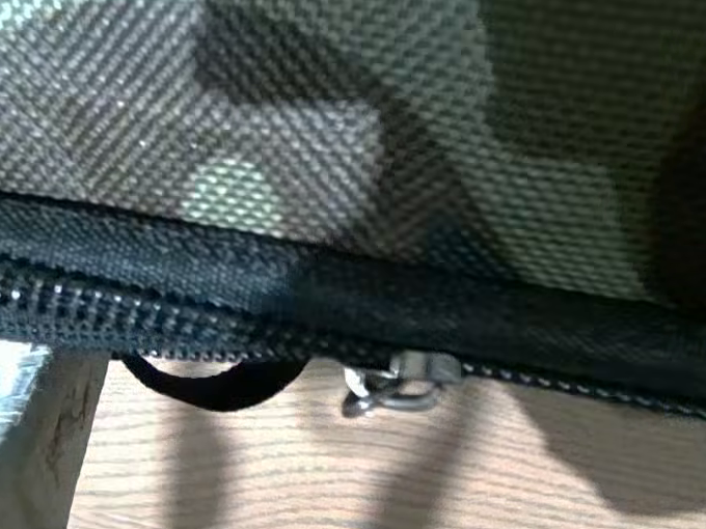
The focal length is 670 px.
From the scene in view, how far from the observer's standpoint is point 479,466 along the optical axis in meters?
0.269

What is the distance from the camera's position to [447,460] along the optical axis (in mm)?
271

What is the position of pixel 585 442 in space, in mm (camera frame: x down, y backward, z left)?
(67, -257, -88)

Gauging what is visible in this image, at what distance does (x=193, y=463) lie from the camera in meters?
0.296

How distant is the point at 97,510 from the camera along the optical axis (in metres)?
0.317

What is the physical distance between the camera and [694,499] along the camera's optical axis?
258 millimetres

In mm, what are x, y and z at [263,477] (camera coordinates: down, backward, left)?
(93, -292, 39)

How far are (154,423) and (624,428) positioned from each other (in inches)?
7.53

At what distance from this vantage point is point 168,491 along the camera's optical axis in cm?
30.5

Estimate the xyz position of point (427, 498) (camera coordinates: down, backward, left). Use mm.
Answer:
(97, -281, -31)

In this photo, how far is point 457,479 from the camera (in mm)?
274

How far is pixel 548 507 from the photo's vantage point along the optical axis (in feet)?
0.891

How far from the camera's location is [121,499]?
12.25 inches
